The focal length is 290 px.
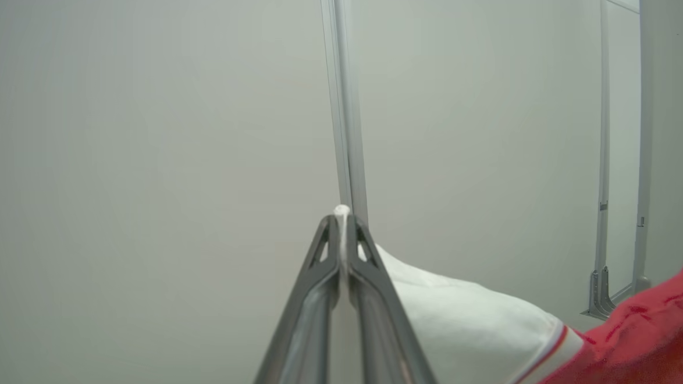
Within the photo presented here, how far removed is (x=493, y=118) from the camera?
2.173ft

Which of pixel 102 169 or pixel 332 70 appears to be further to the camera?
pixel 332 70

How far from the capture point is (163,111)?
1.455 ft

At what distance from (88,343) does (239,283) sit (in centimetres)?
24.2

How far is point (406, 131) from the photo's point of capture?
23.03 inches

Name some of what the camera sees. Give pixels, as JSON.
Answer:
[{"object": "garment", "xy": [501, 336]}]

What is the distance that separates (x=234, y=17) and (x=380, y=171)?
363 mm

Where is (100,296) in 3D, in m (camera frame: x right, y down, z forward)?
(-0.374, 0.162, 0.431)

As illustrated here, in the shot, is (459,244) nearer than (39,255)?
No

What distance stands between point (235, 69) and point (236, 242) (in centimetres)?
28.9

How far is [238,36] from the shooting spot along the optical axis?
470 millimetres

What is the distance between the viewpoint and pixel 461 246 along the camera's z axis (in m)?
0.66

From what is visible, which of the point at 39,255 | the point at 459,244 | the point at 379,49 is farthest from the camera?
the point at 459,244

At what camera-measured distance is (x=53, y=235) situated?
1.324ft

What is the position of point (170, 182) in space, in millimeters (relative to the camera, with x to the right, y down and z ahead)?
(-269, -14, 454)

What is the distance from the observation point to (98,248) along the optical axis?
0.43m

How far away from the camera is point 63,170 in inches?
15.93

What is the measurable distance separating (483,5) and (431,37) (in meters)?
0.17
